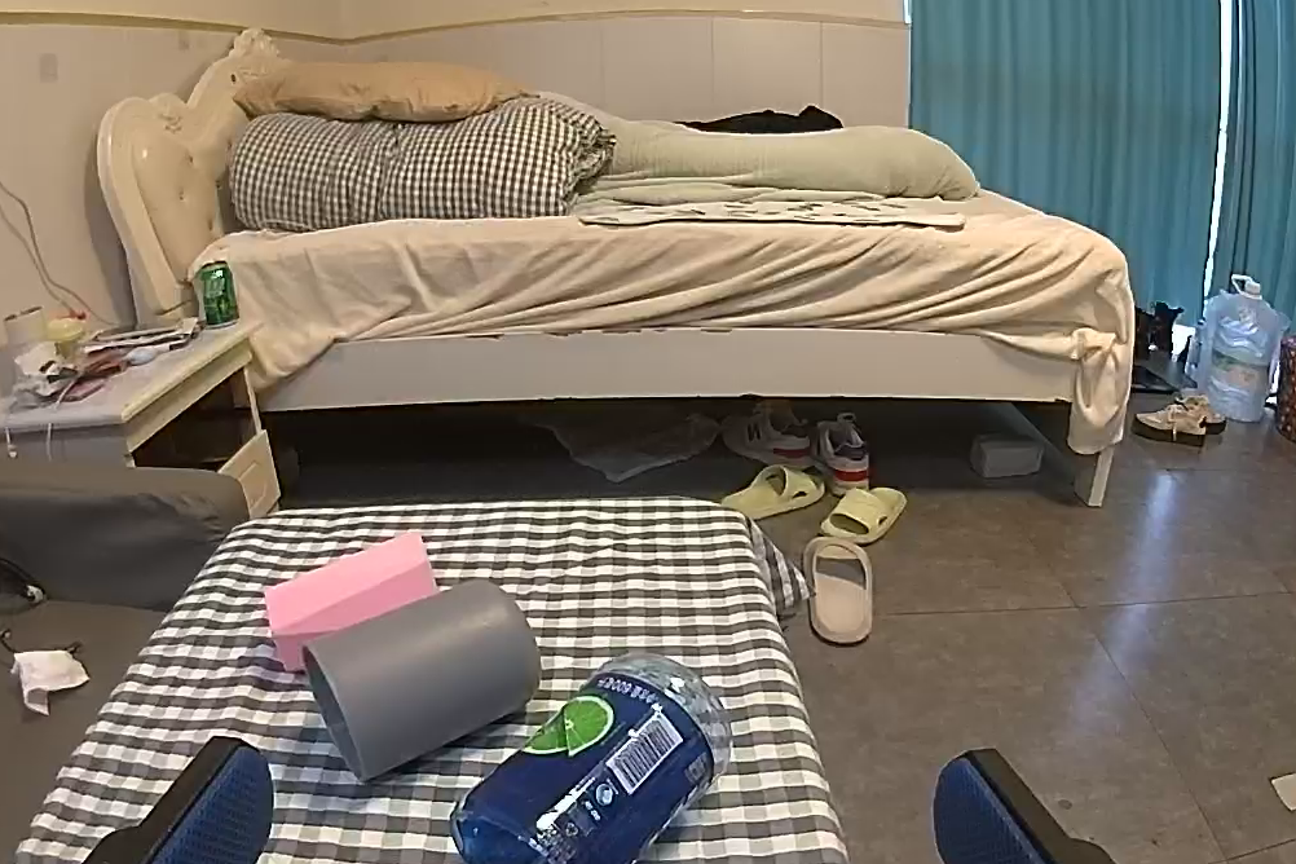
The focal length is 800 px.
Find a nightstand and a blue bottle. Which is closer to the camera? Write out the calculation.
Nightstand: pixel (180, 410), depth ≈ 117.5 cm
Blue bottle: pixel (554, 831), depth ≈ 26.1 cm
Depths: 26.1 < 117.5
Answer: blue bottle
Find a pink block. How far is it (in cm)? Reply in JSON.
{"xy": [382, 578], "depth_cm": 41.8}
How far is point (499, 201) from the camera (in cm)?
152.1
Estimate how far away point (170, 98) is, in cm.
144.2
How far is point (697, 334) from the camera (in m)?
1.45
